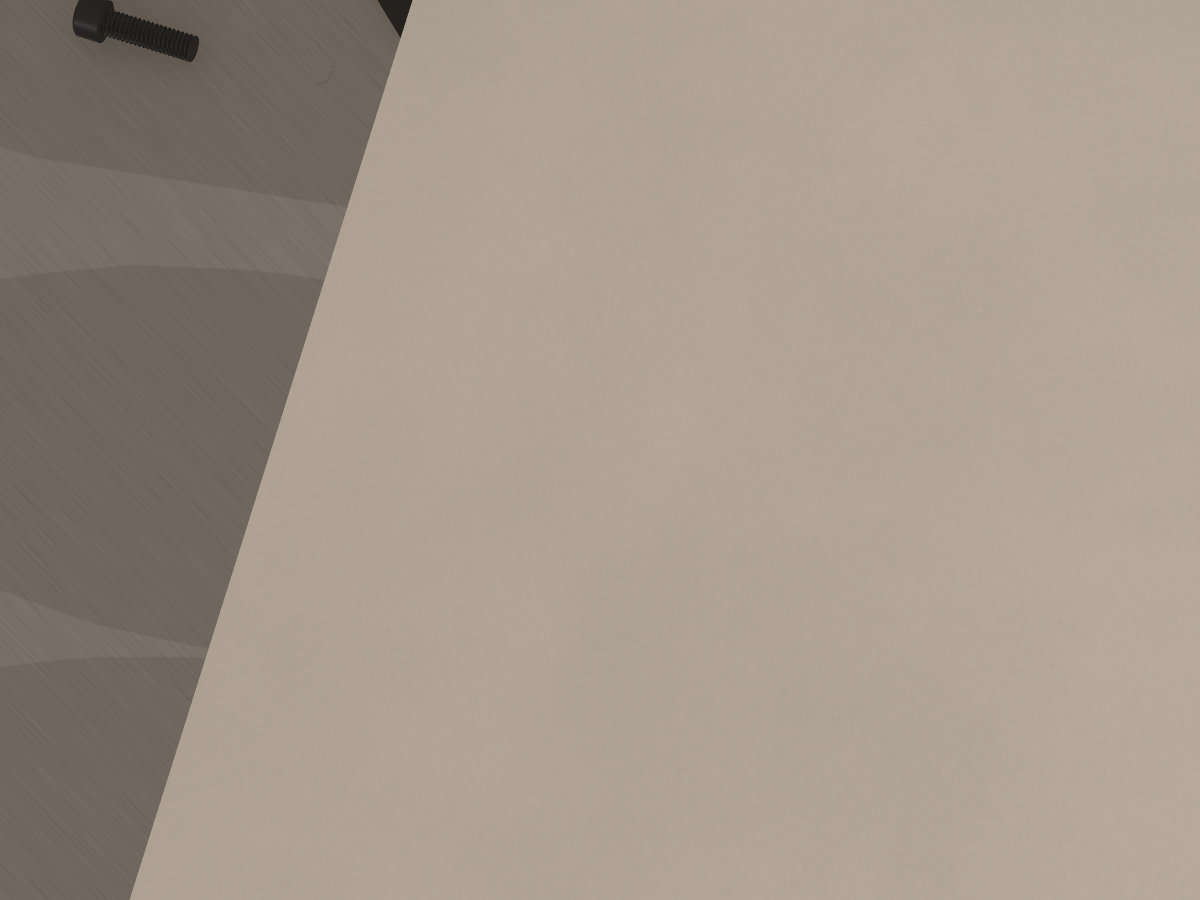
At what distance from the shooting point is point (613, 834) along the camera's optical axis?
24.7 cm

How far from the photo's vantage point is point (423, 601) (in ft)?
0.817

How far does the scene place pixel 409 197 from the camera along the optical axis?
0.252 metres

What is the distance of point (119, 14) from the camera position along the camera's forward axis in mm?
420

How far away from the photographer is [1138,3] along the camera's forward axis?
25.4cm

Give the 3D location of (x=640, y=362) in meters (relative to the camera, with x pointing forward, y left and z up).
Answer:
(0.251, -0.005, 0.011)

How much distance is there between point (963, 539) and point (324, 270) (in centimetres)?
20.8

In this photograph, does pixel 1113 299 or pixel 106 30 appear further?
pixel 106 30

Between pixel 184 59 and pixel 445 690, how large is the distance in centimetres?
21.9

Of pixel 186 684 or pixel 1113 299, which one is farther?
pixel 186 684

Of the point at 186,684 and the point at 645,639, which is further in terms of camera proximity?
the point at 186,684

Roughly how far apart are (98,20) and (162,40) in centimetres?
1.4

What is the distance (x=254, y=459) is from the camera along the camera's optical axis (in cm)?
42.0

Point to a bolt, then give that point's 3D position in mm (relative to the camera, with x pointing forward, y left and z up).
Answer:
(130, 30), at (418, 99, 89)

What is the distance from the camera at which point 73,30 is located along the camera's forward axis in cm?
41.9

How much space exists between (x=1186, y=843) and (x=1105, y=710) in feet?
0.063

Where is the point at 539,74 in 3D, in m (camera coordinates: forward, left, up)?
(0.253, 0.008, 0.048)

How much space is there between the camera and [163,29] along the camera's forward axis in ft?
1.373
